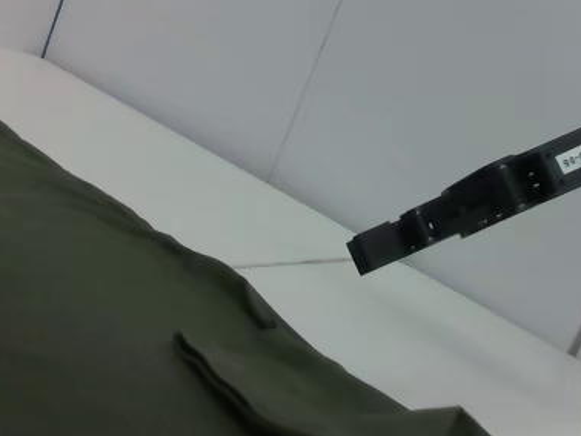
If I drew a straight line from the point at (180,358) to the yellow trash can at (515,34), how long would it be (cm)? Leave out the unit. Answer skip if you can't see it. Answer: skip
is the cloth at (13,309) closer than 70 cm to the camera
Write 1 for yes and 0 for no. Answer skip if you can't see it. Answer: 1
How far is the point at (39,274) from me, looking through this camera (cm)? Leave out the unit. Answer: 54.8
